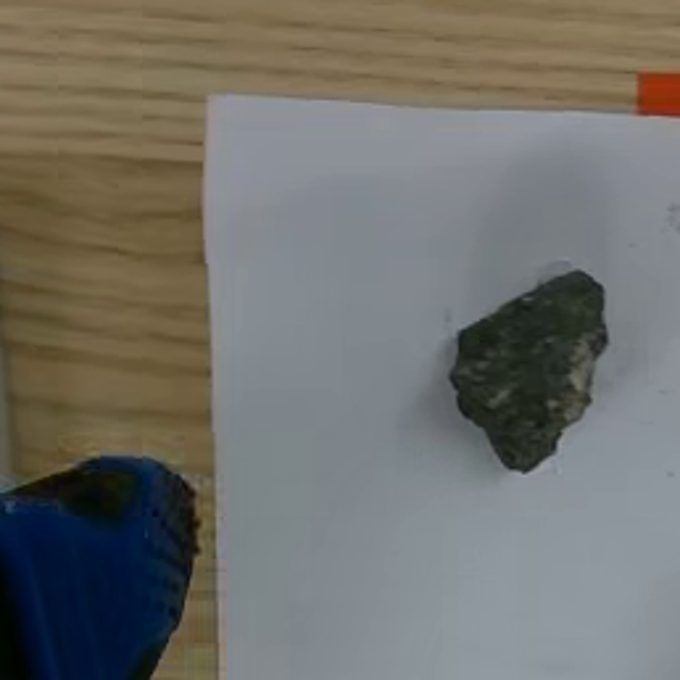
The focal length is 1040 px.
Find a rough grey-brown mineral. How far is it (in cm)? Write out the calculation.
Position in the image: (523, 367)
Opposite edges: (472, 420), (603, 314)
Apparent size = sqrt((603 - 472)^2 + (420 - 314)^2) = 169 px
Actual size: about 2.3 cm
Distance = focal length * actual size / apparent size = 1040 * 2.3 / 169 = 14.2 cm
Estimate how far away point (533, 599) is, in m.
0.170
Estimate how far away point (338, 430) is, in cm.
16.1
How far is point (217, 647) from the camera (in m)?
0.174
